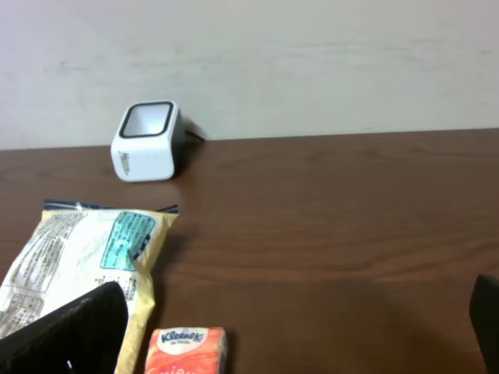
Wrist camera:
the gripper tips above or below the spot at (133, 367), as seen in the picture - Above
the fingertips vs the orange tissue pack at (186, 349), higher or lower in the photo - Higher
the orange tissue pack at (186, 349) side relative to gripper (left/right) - Left
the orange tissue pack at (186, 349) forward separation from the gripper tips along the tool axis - 89 millimetres
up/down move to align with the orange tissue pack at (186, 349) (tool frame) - 123 millimetres down
